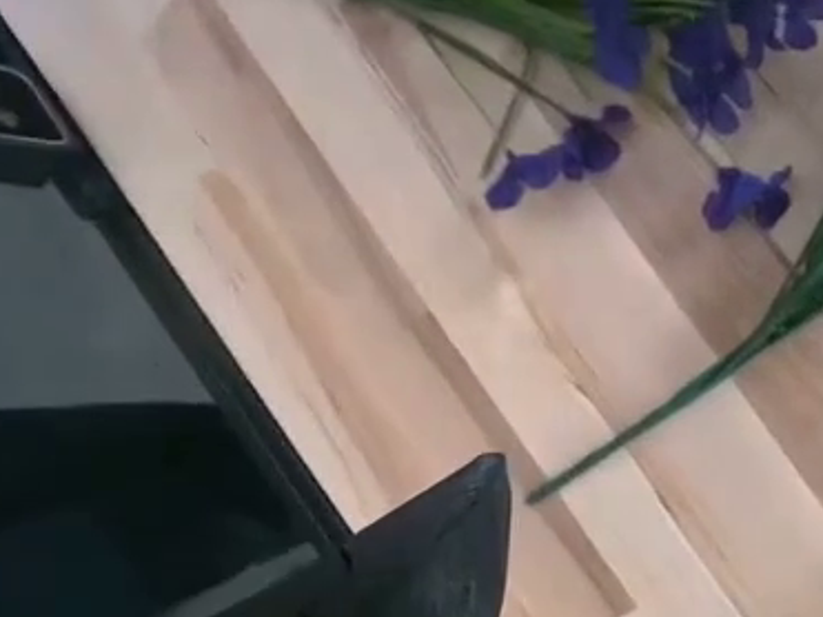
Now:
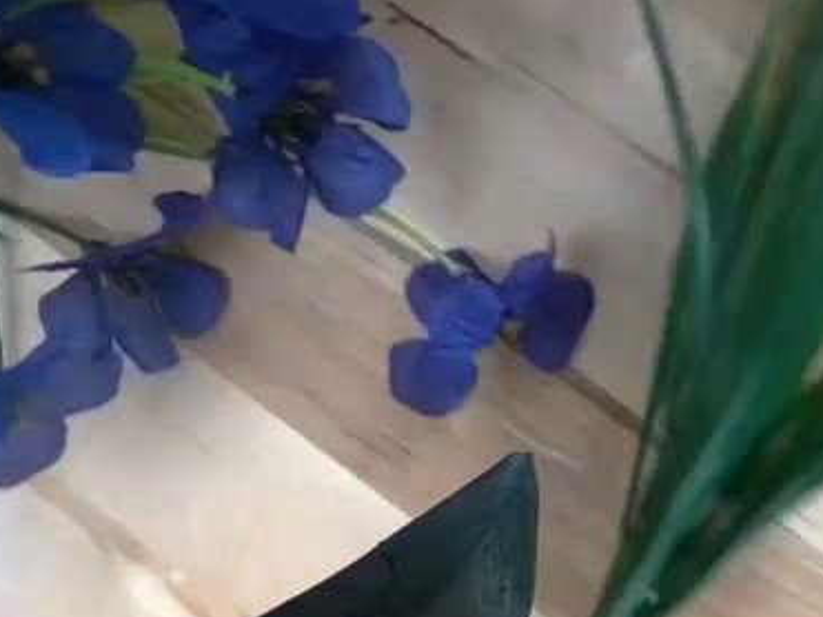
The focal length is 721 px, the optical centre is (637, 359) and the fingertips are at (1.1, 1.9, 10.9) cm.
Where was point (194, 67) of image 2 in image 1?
[676, 60]
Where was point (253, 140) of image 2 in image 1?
[700, 94]
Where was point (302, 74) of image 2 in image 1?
[717, 77]
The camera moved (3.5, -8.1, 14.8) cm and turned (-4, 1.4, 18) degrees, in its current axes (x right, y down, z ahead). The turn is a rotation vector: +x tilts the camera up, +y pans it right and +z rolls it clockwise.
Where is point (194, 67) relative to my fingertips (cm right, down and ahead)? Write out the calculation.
In image 1: (676, 60)
Lens distortion: small
Without the rotation = (676, 60) rotated by (4, -1.4, -18) degrees = (554, 5)
Shift in x = 554 - 194 = 360 px
Pixels from centre = 554 - 637 = -83 px
Depth = (focal length × move right - pixels from centre × move ahead) / shift = (721 × 3.5 - (-83) × 14.8) / 360 = (2523.5 - (-1228.4)) / 360 = 3751.9 / 360 = 10.4 cm
Right of the camera = (x - centre x) × depth / focal length = (194 - 637) × 10.4 / 721 = -6.4 cm
Down from the camera = (y - centre y) × depth / focal length = (67 - 359) × 10.4 / 721 = -4.2 cm
Offset = (right, down, depth) - fingertips = (-6.4, -4.2, 10.4) - (1.1, 1.9, 10.9) = (-7.5, -6.1, -0.5) cm
Between the fingers? no
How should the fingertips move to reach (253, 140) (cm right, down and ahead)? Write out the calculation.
In image 1: (700, 94)
Lens distortion: small
Without the rotation = (700, 94) rotated by (4, -1.4, -18) degrees = (589, 32)
Shift in x = 589 - 253 = 336 px
Pixels from centre = 589 - 637 = -48 px
Depth = (focal length × move right - pixels from centre × move ahead) / shift = (721 × 3.5 - (-48) × 14.8) / 336 = (2523.5 - (-710.4)) / 336 = 3233.9 / 336 = 9.6 cm
Right of the camera = (x - centre x) × depth / focal length = (253 - 637) × 9.6 / 721 = -5.1 cm
Down from the camera = (y - centre y) × depth / focal length = (140 - 359) × 9.6 / 721 = -2.9 cm
Offset = (right, down, depth) - fingertips = (-5.1, -2.9, 9.6) - (1.1, 1.9, 10.9) = (-6.2, -4.8, -1.3) cm
Between the fingers? no
